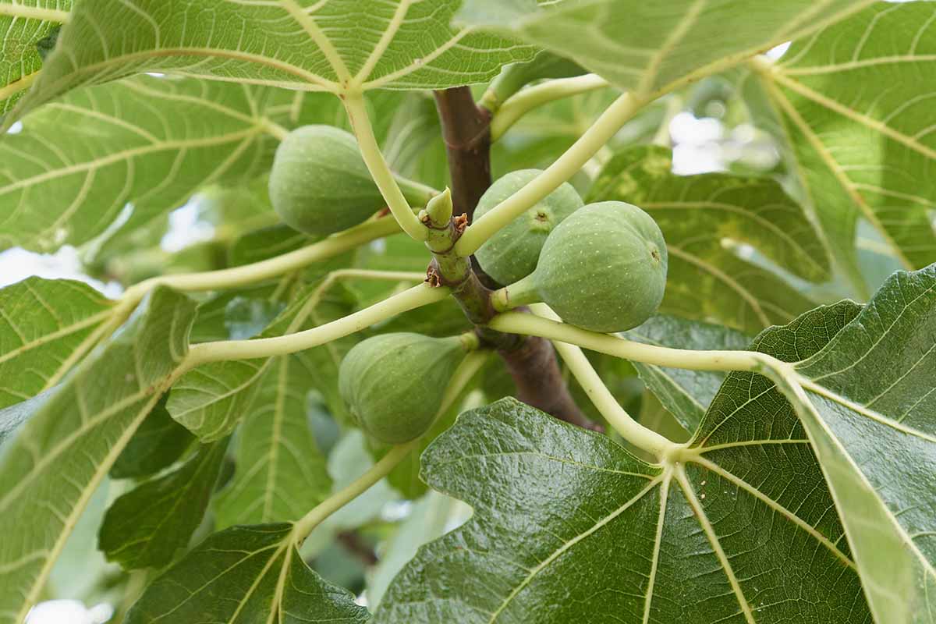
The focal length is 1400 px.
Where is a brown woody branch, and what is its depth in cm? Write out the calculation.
Location: (466, 196)
Endpoints: (446, 90), (547, 413)
Size in pixels = sqrt((547 - 446)^2 + (413 - 90)^2) = 338 px
Actual size ≈ 11.7 cm
Depth = focal length * actual size / size in pixels = 1400 * 11.7 / 338 = 48.5 cm
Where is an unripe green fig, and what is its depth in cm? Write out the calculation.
Location: (600, 268)
Endpoints: (510, 304), (664, 242)
Size in pixels = sqrt((664 - 510)^2 + (304 - 242)^2) = 166 px
Actual size ≈ 4.8 cm
Depth = focal length * actual size / size in pixels = 1400 * 4.8 / 166 = 40.5 cm
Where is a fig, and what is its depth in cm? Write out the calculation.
Location: (327, 182)
Endpoints: (273, 168), (423, 204)
Size in pixels = sqrt((423 - 273)^2 + (204 - 168)^2) = 154 px
Actual size ≈ 5.2 cm
Depth = focal length * actual size / size in pixels = 1400 * 5.2 / 154 = 47.3 cm
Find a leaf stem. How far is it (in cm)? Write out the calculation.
Location: (636, 348)
Endpoints: (491, 323), (785, 367)
Size in pixels = sqrt((785 - 491)^2 + (367 - 323)^2) = 297 px
Actual size ≈ 8.6 cm
Depth = focal length * actual size / size in pixels = 1400 * 8.6 / 297 = 40.5 cm
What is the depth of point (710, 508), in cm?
41.7
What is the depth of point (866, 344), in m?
0.395
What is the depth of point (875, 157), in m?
0.568
